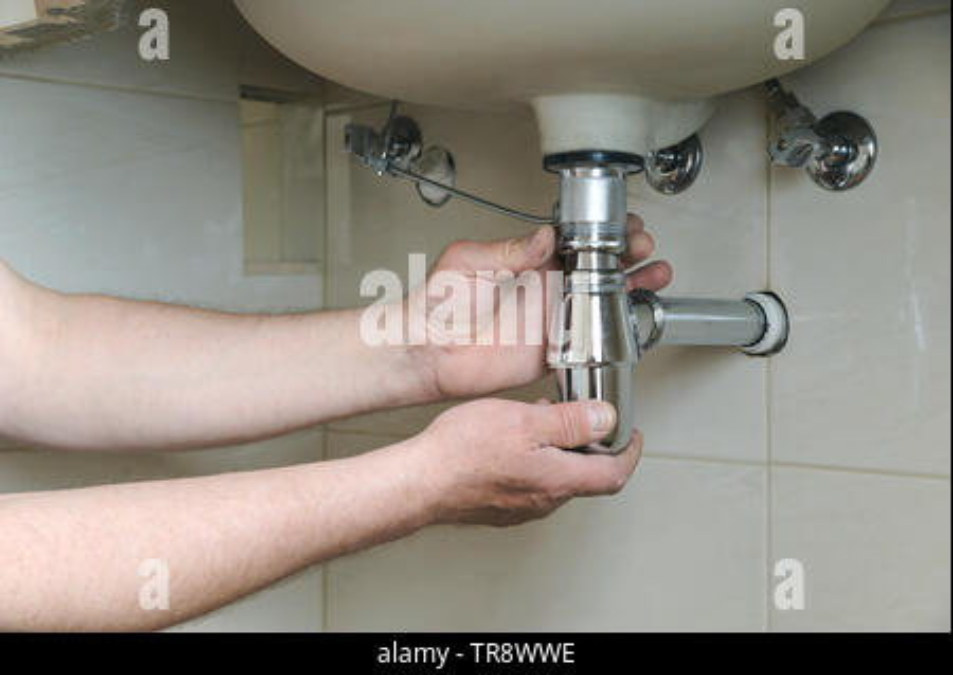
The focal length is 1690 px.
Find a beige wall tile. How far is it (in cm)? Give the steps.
Location: (577, 561)
Opposite edges: (327, 587), (763, 544)
Apparent size = √((763 − 327)² + (587 − 544)²) = 438 px
Actual size ≈ 32.8 cm
Depth = focal length × actual size / apparent size = 1690 × 32.8 / 438 = 126.6 cm
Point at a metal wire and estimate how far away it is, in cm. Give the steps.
Location: (471, 197)
Opposite edges: (388, 168), (553, 223)
Apparent size = √((553 − 388)² + (223 − 168)²) = 174 px
Actual size ≈ 11.7 cm
Depth = focal length × actual size / apparent size = 1690 × 11.7 / 174 = 113.6 cm
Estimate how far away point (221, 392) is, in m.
1.164
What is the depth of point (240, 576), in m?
0.927
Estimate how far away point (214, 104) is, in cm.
136.2
